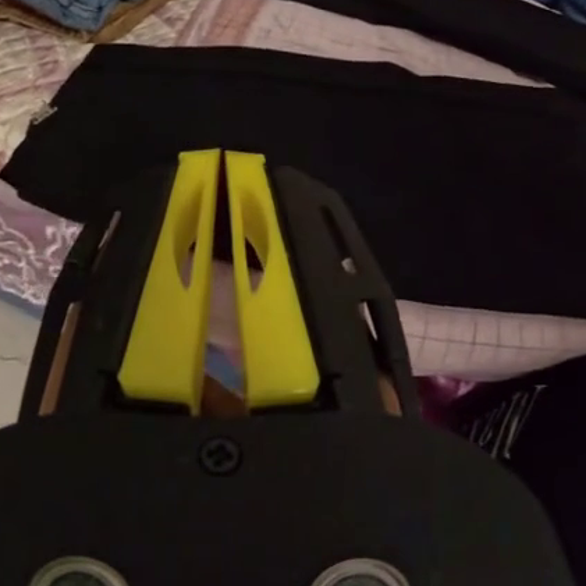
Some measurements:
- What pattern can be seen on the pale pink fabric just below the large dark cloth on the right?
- A grid of thin lines
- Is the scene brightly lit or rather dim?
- Rather dim
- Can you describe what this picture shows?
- A black gripper with two yellow fingers is held over black clothing or cloth spread on pale pink patterned fabric, with a bit of blue denim-like fabric at the top left.
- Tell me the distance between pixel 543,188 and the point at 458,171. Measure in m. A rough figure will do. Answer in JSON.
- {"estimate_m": 0.11}
